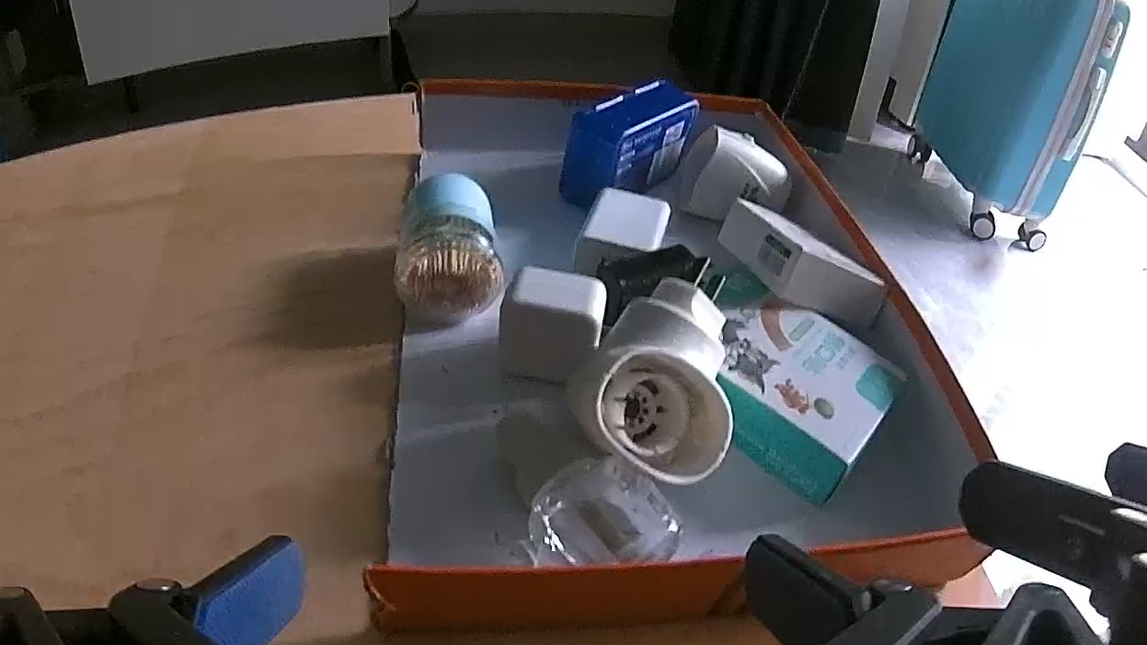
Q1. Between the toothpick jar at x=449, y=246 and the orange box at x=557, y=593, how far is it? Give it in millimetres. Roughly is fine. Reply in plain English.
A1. The 3D distance between the orange box at x=557, y=593 and the toothpick jar at x=449, y=246 comes to 158 mm.

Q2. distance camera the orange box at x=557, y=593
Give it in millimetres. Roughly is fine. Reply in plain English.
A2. The estimated depth of the orange box at x=557, y=593 from the camera is 193 mm.

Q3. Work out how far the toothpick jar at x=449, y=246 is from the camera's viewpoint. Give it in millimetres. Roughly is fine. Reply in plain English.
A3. The estimated depth of the toothpick jar at x=449, y=246 from the camera is 287 mm.

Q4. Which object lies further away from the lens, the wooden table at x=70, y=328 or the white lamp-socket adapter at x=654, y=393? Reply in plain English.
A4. Of the wooden table at x=70, y=328 and the white lamp-socket adapter at x=654, y=393, the more remote from the camera is the wooden table.

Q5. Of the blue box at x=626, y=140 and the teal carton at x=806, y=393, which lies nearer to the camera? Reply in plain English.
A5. Of the blue box at x=626, y=140 and the teal carton at x=806, y=393, the shallower in depth is the teal carton.

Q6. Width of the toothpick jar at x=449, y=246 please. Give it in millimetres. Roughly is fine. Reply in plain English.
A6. The breadth of the toothpick jar at x=449, y=246 is about 44 mm.

